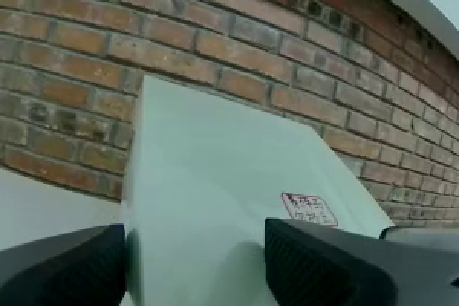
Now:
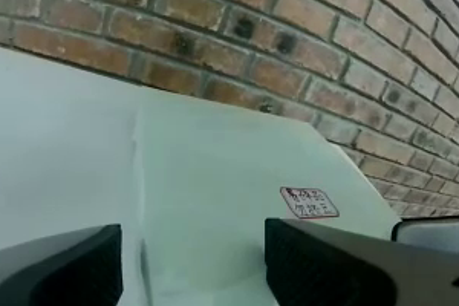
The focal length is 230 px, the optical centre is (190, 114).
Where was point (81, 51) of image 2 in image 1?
[59, 173]
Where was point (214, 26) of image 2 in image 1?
hidden
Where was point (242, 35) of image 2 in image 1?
hidden
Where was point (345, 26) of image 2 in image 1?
hidden
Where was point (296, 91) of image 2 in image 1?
hidden
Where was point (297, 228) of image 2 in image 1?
on the gripper
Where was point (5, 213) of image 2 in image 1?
hidden
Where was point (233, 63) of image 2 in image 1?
hidden
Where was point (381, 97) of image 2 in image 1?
hidden
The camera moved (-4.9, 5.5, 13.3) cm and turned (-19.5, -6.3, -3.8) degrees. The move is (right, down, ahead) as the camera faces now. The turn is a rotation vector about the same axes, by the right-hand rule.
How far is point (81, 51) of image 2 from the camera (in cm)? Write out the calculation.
In image 1: (59, 173)
Lens distortion: too large to triangulate
Estimated depth ≈ 36.3 cm
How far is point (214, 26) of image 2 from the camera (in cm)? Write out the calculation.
In image 1: hidden, so can't triangulate
Estimated depth ≈ 34.9 cm
